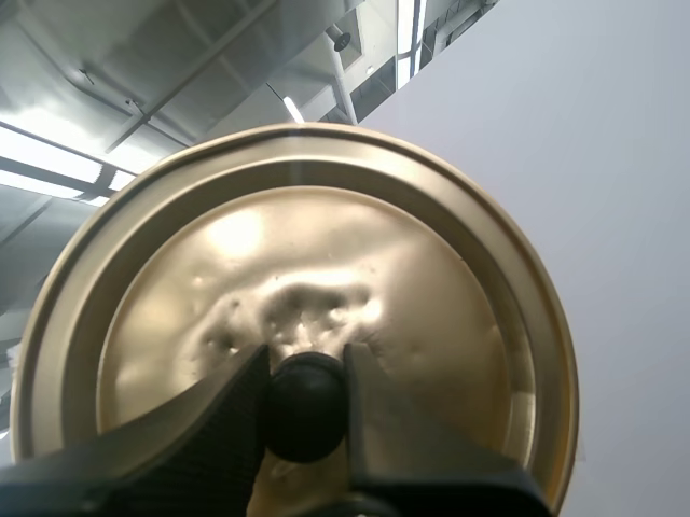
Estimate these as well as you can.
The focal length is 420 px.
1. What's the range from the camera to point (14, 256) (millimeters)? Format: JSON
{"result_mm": 2866}
